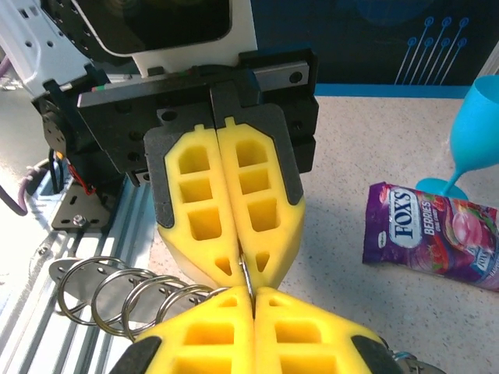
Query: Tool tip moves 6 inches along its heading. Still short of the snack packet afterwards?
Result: Yes.
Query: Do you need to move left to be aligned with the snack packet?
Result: No.
